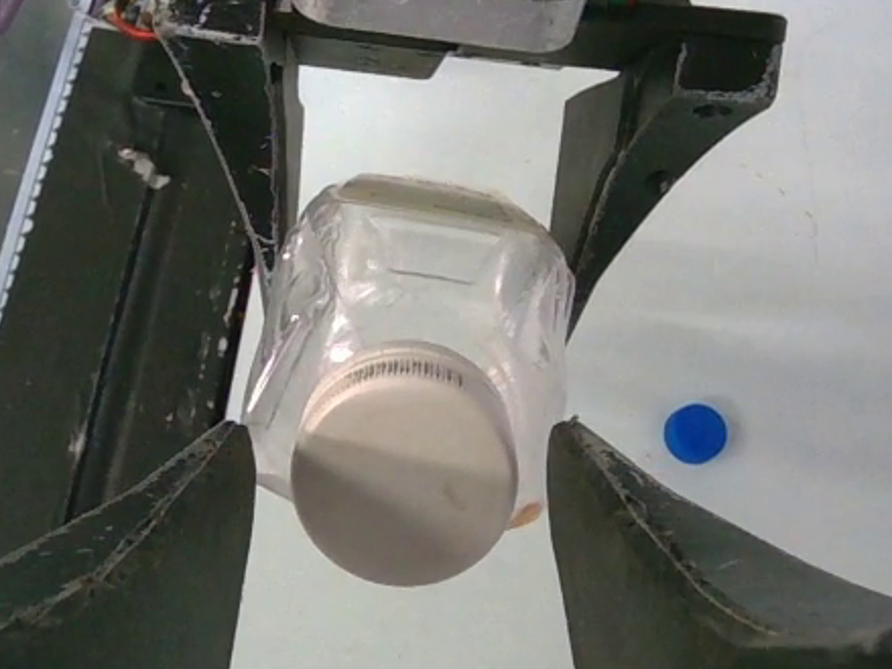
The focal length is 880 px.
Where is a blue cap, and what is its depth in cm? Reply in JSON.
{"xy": [693, 432], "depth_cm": 44.9}
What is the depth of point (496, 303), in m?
0.192
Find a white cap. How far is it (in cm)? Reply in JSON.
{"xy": [407, 487], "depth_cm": 14.9}
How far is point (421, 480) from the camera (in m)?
0.149
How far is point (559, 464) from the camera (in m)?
0.134
